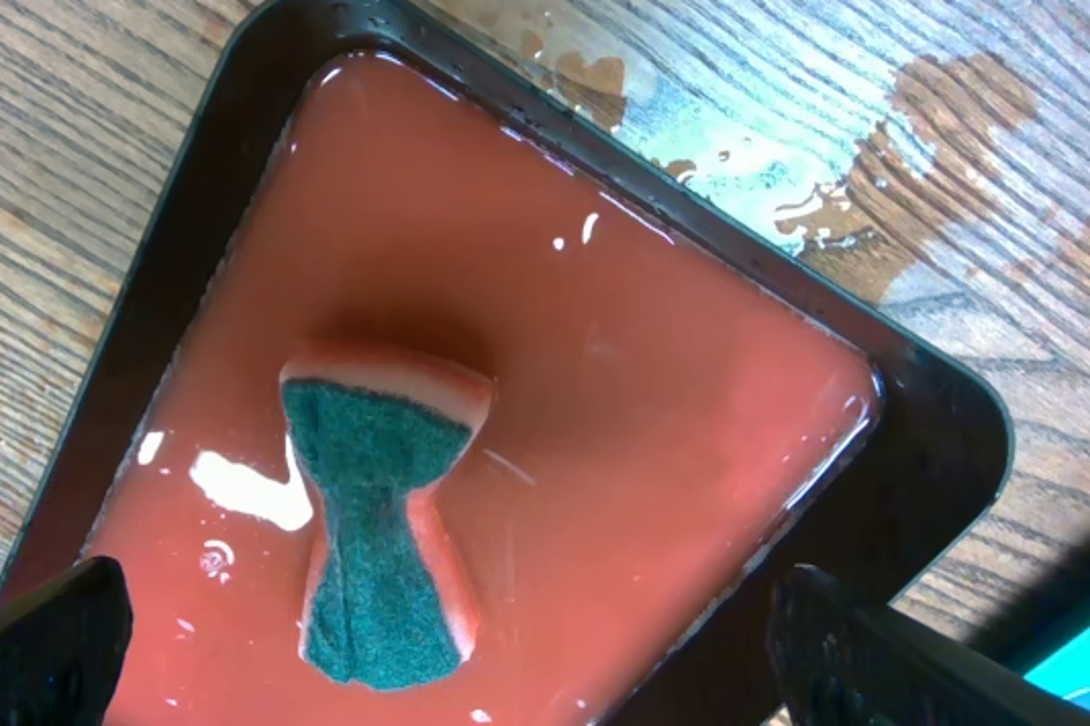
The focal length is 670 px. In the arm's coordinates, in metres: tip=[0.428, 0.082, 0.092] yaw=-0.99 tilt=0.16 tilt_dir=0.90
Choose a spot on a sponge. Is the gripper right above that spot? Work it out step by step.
Sponge: at (388, 408)
Going straight down, the gripper lands at: (462, 416)
Error right in the picture ≈ -0.018 m
Error up in the picture ≈ 0.002 m
Picture right, in the arm's axes = (cos(yaw), sin(yaw)) = (cos(-0.99), sin(-0.99)) = (0.549, -0.836)
Picture up, in the arm's axes = (-sin(yaw), cos(yaw)) = (0.836, 0.549)
Move = error right * picture right + error up * picture up = -0.018 * (0.549, -0.836) + 0.002 * (0.836, 0.549) = (-0.008, 0.016) m
New position = tip + move = (0.428, 0.082) + (-0.008, 0.016) = (0.420, 0.098) m
Length of the move = sqrt((-0.008)^2 + 0.016^2) = 0.018 m
Lined up (within 0.02 m)? 0.018 < 0.02, so yes
